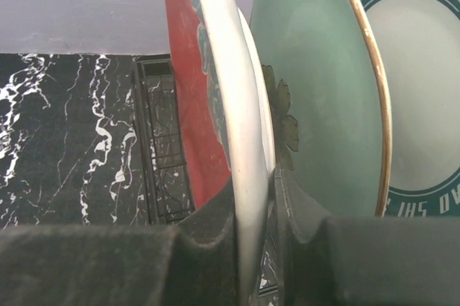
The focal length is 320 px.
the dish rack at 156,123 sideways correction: 17.3 centimeters left
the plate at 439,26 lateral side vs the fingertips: right
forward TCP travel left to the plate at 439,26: 9.8 centimeters
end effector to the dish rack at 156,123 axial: 27.4 centimeters
